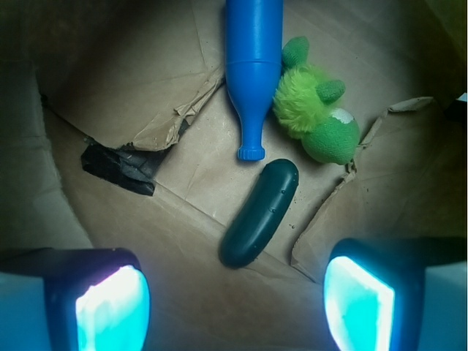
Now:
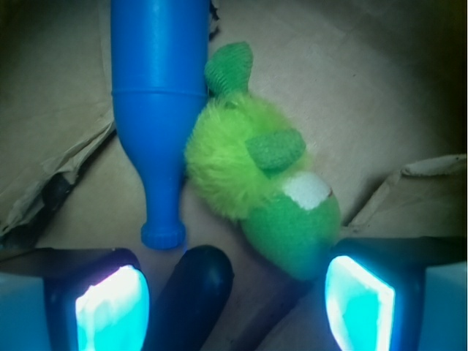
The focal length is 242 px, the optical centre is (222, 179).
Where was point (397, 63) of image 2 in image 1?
[381, 50]
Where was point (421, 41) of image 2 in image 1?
[395, 37]
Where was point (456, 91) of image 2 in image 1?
[416, 66]
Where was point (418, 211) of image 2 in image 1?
[399, 137]
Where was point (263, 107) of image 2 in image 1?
[319, 70]
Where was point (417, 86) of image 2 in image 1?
[393, 63]
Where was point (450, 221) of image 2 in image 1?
[418, 143]
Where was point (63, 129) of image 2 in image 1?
[177, 90]
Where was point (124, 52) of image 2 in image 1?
[243, 39]
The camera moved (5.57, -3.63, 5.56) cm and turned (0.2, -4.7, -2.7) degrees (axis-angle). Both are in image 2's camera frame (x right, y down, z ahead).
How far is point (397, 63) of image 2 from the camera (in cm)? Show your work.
Match in image 1: (381, 50)
Lens distortion: too large to triangulate
Estimated depth: about 9.3 cm
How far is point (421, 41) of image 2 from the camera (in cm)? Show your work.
Match in image 1: (395, 37)
Lens distortion: too large to triangulate
Estimated depth: about 8.7 cm
